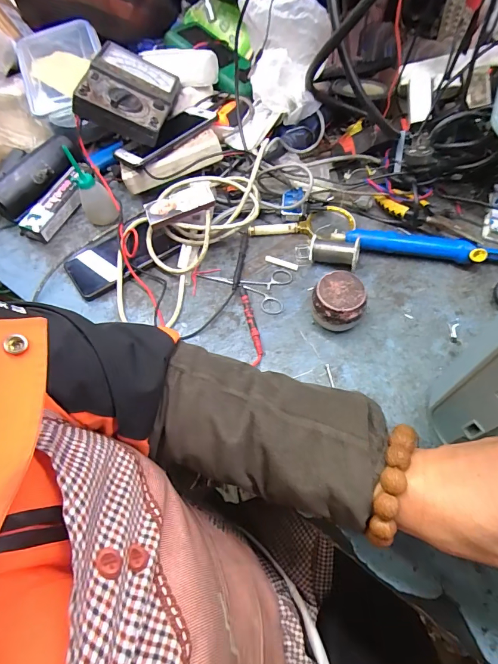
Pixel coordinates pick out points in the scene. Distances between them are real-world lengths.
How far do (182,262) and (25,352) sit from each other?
335 mm

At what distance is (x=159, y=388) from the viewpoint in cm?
31.1

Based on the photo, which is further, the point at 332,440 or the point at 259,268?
the point at 259,268

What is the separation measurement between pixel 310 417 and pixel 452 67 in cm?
55.3

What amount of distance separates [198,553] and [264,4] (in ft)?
2.012

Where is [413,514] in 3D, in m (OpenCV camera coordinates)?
(0.117, 0.129, 0.258)

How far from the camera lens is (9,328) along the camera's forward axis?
205 millimetres

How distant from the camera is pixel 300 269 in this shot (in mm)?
503

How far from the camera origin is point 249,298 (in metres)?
0.484

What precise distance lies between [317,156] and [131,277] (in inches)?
14.22

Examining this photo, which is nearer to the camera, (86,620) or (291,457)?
(86,620)

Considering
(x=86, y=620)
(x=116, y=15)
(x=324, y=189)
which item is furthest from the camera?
(x=116, y=15)

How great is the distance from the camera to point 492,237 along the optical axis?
0.503 m

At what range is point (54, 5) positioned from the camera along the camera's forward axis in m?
0.612

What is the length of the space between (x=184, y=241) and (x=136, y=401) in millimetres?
283

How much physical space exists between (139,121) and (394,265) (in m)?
0.396

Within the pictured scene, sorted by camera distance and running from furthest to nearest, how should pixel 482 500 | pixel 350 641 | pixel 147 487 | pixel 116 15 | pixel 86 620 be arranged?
pixel 116 15, pixel 350 641, pixel 147 487, pixel 482 500, pixel 86 620

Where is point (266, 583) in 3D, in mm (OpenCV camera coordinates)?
(18, 243, 363)

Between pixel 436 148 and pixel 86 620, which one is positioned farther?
pixel 436 148

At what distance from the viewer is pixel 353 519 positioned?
27.5cm

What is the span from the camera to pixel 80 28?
62.9 centimetres

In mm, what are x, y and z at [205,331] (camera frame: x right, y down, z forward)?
(-53, -1, 468)

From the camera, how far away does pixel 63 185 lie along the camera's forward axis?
568 millimetres
